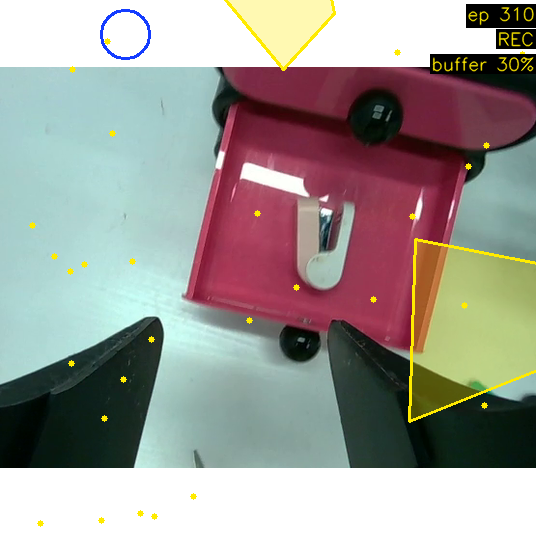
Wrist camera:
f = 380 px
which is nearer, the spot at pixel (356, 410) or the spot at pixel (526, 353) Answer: The spot at pixel (356, 410), it seems.
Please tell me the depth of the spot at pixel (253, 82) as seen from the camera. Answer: Around 0.226 m.
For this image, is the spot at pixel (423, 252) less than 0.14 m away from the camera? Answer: no
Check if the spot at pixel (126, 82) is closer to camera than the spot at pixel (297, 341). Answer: no
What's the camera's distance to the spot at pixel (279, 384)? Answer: Close to 0.323 m.
